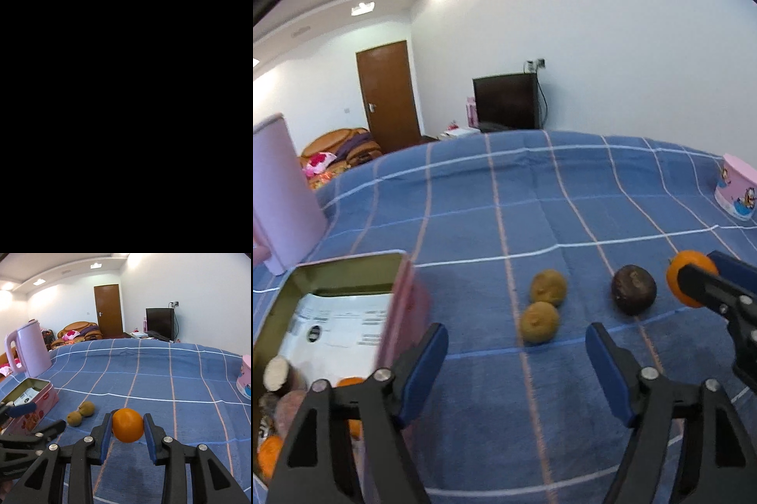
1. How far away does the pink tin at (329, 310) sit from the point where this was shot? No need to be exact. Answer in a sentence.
Judging by eye, the pink tin at (329, 310) is 179mm from the camera.
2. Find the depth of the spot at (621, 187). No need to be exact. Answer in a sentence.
The spot at (621, 187) is at a depth of 303mm.
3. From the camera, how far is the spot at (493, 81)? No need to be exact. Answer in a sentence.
Relative to the camera, the spot at (493, 81) sits at a depth of 1459mm.
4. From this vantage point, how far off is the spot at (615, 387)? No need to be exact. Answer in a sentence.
Judging by eye, the spot at (615, 387) is 66mm from the camera.
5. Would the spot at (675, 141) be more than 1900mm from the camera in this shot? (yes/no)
No
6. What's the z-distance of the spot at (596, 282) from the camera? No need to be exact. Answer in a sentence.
The spot at (596, 282) lies at roughly 183mm from the camera.
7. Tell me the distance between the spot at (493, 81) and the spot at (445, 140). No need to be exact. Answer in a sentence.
As the crow flies, the spot at (493, 81) to the spot at (445, 140) is 1599mm.
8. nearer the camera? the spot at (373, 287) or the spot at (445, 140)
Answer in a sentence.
Depth-wise, of the spot at (373, 287) and the spot at (445, 140), the nearer is the spot at (373, 287).
